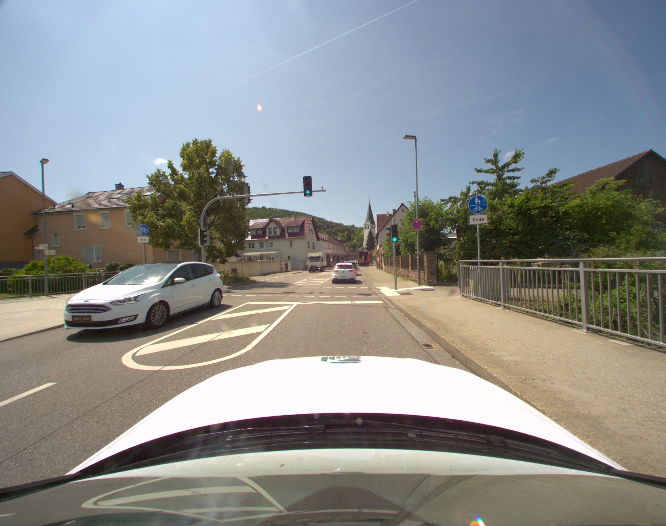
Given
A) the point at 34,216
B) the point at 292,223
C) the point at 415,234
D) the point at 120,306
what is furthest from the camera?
the point at 292,223

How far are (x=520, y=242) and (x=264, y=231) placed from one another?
49.8m

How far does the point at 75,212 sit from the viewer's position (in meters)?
21.8

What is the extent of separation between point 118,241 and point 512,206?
94.3 ft

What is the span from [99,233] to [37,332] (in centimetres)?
2163

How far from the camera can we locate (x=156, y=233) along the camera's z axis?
1496 centimetres

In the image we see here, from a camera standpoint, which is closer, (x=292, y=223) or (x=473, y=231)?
(x=473, y=231)

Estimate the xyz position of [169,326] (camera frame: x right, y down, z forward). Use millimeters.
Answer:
(-4146, 1572, 6148)

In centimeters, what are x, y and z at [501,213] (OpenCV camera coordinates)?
(859, -251, 1307)

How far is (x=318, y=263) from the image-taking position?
38525 millimetres

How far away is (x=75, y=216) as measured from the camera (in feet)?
72.8

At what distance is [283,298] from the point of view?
10.6 m

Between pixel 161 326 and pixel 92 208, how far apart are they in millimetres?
23465

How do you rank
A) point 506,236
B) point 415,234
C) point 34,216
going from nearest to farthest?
point 506,236 → point 415,234 → point 34,216

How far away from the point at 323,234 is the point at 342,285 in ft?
178

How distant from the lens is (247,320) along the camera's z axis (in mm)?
6494

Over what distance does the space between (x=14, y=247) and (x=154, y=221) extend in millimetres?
18701

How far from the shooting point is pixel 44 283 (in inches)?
649

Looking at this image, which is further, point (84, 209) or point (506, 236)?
point (84, 209)

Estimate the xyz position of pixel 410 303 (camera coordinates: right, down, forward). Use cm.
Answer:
(236, 135, 806)

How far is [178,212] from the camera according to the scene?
1825 centimetres

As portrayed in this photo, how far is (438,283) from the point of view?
516 inches

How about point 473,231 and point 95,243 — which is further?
point 95,243
